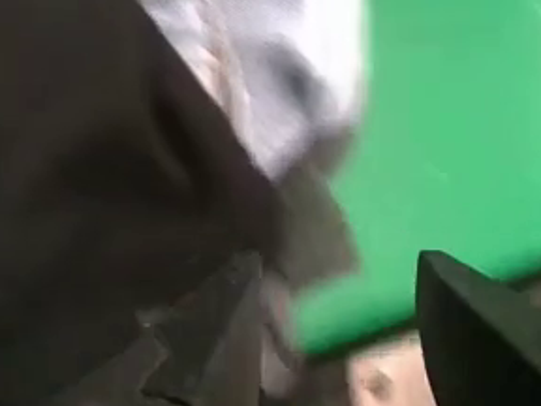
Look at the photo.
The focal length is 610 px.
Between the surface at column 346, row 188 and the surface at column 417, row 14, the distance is 7.2 centimetres.
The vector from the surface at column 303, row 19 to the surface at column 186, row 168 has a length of 4.6 centimetres.
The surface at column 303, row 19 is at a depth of 14.9 centimetres.
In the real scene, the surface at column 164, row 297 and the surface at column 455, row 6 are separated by 16.1 centimetres, point to point.
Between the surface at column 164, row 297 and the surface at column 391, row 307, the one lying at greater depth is the surface at column 391, row 307.
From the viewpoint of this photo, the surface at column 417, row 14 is 22.9 centimetres away.
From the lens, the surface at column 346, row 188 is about 23.3 centimetres away.
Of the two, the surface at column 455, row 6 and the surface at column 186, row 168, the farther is the surface at column 455, row 6.
